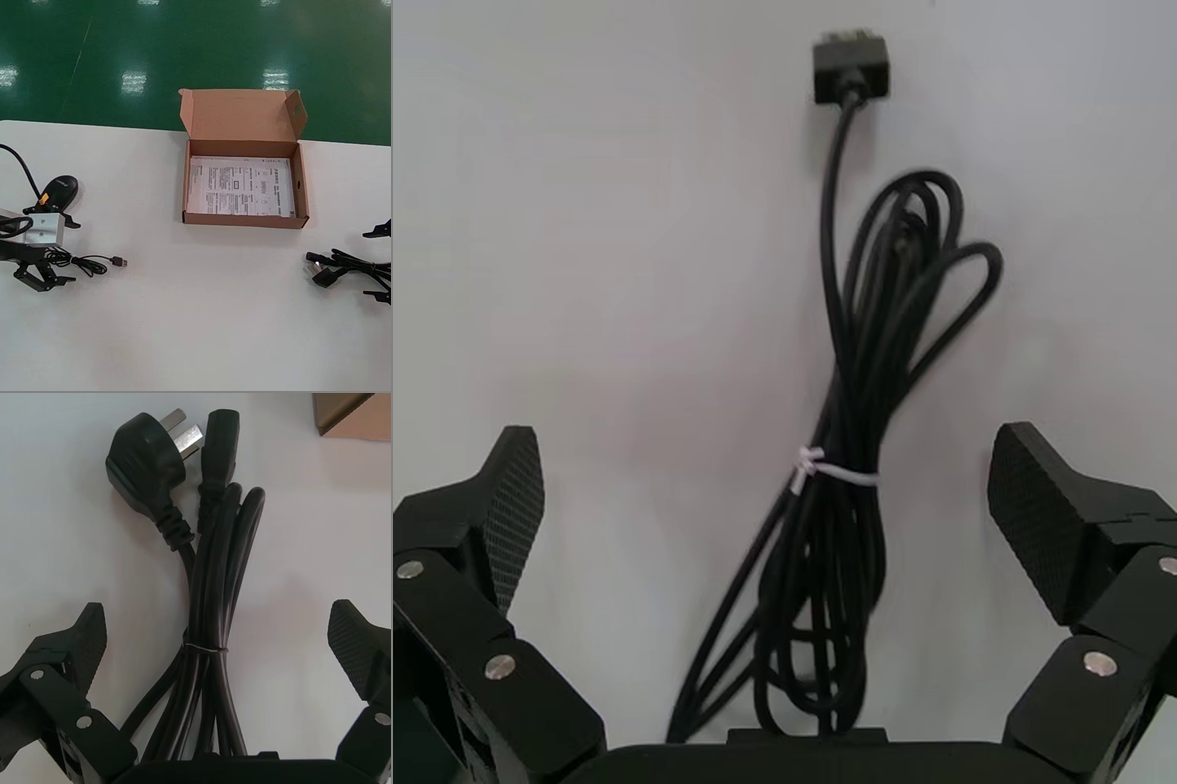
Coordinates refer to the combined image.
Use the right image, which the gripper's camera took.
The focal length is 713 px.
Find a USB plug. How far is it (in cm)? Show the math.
Position in the image: (847, 70)
Endpoints: (813, 67), (888, 67)
Size in pixels = 888 - 813 = 75 px
Actual size: about 1.7 cm
Distance from the camera = focal length * actual size / size in pixels = 713 * 1.7 / 75 = 16.2 cm
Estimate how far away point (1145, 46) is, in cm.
16.2
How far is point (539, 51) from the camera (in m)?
0.192
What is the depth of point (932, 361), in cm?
17.0
